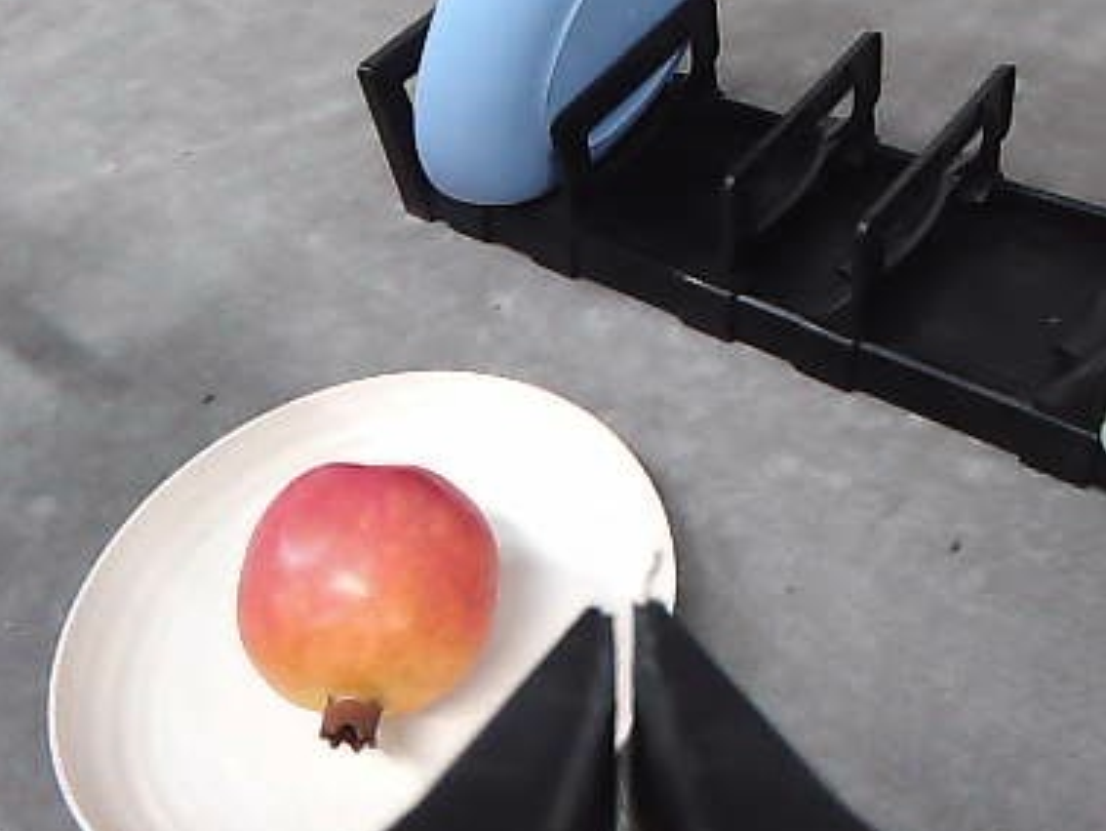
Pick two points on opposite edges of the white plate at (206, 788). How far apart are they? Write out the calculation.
True size ≈ 20.3 cm
Edge pixels: (58, 777), (644, 471)
Size in the image = √((644 − 58)² + (777 − 471)²) = 661 px
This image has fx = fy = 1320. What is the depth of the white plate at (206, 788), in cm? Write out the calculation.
Depth = focal length × true size / size in the image = 1320 × 20.3 / 661 = 40.5 cm
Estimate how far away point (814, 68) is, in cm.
63.2
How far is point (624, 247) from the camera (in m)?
0.528
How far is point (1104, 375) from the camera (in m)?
0.441
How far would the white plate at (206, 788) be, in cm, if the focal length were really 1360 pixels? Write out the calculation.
Depth = focal length × true size / size in the image = 1360 × 20.3 / 661 = 41.8 cm
